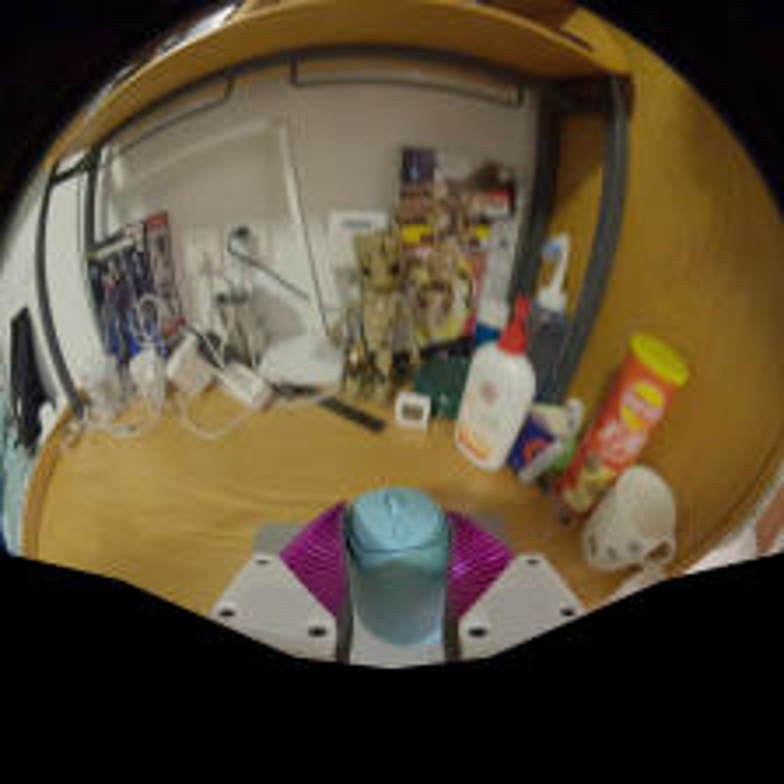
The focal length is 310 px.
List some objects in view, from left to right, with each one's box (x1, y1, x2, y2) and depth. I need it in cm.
- white power adapter: [130, 346, 164, 410]; 40.3 cm
- white power adapter: [164, 332, 214, 396]; 39.0 cm
- white power adapter: [186, 248, 210, 276]; 42.0 cm
- white power adapter: [217, 364, 273, 410]; 41.1 cm
- white desk lamp: [259, 119, 343, 385]; 49.1 cm
- wooden groot figurine: [346, 231, 416, 406]; 41.8 cm
- small white digital clock: [396, 392, 430, 430]; 40.5 cm
- colorful poster: [396, 147, 522, 350]; 37.6 cm
- white bottle with red pump: [455, 298, 536, 472]; 28.5 cm
- clear bottle: [528, 234, 570, 402]; 36.2 cm
- red chip canister: [556, 332, 690, 514]; 18.3 cm

